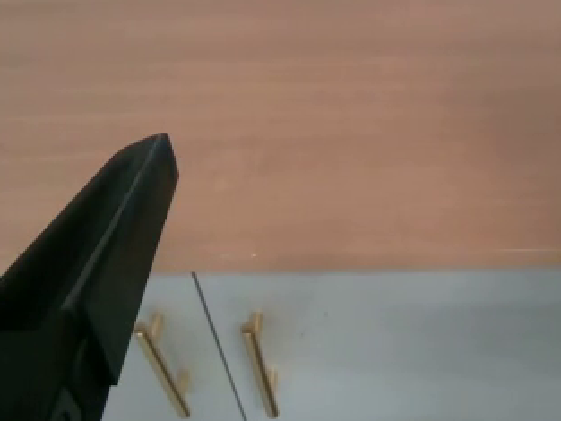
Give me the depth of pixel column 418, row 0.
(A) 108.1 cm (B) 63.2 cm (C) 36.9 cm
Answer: (B) 63.2 cm
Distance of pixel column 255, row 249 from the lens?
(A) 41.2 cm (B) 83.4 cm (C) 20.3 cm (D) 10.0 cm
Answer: (A) 41.2 cm
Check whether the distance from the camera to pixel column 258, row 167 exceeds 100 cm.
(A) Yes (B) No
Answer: (B) No
